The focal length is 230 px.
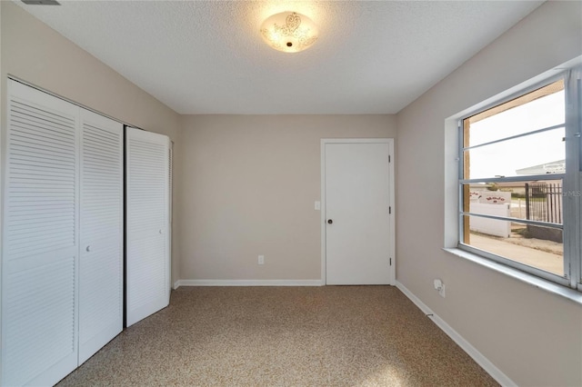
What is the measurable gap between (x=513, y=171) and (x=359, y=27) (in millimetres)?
1485

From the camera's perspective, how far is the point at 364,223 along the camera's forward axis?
10.8ft

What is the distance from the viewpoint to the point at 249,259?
3320mm

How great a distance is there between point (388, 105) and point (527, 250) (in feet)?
6.83

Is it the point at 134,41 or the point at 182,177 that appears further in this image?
the point at 182,177

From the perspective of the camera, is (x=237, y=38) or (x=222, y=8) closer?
(x=222, y=8)

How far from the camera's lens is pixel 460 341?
199cm

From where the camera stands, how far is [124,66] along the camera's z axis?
2.03 metres

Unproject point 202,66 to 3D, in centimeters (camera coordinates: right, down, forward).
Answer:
(-77, -110, 202)

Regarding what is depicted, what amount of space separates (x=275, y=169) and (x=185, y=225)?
153cm

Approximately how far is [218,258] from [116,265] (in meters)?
1.33

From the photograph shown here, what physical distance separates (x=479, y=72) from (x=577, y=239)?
1299mm

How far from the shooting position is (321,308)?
267cm

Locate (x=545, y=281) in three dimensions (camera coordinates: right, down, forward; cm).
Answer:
(156, 54, 142)

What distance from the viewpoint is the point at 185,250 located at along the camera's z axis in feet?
10.9

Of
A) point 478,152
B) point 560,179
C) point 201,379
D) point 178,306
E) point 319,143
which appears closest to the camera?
point 560,179

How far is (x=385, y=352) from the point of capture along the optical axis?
1.93 metres

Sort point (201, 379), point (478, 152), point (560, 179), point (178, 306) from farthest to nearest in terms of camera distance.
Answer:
point (178, 306)
point (478, 152)
point (201, 379)
point (560, 179)

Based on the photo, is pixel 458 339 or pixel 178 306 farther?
pixel 178 306

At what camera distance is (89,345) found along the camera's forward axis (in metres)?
1.88

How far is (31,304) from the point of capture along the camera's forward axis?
4.83 feet

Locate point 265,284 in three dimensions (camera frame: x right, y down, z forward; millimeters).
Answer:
(-369, 1300, 3297)

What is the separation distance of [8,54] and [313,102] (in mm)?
2437
